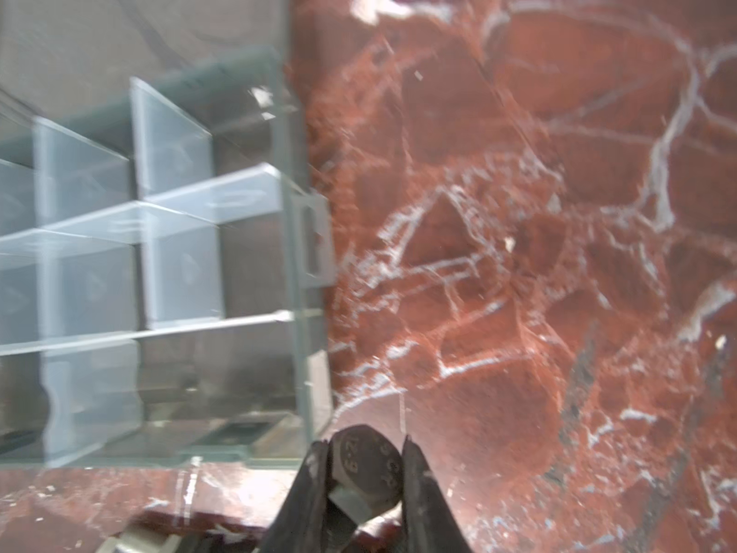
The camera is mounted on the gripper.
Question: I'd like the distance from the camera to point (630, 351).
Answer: Approximately 0.159 meters.

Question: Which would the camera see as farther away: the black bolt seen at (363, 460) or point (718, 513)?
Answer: Point (718, 513).

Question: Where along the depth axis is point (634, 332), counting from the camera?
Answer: Approximately 0.159 meters.

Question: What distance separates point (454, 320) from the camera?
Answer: Approximately 0.178 meters.

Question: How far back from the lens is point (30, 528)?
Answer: Approximately 0.238 meters.

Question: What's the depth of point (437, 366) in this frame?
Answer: Approximately 0.178 meters.

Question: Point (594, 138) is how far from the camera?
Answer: Approximately 0.167 meters.

